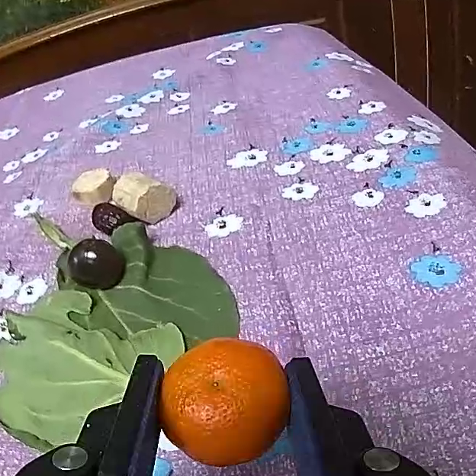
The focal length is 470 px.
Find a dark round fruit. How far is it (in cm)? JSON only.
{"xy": [96, 266], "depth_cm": 23.2}
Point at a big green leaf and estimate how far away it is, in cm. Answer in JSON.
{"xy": [58, 366], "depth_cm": 19.2}
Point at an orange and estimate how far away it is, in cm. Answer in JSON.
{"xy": [223, 400], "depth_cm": 10.1}
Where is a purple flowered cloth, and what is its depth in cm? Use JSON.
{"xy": [371, 249], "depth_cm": 22.0}
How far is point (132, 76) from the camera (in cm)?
50.4
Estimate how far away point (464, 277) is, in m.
0.19
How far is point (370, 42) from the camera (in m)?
1.20
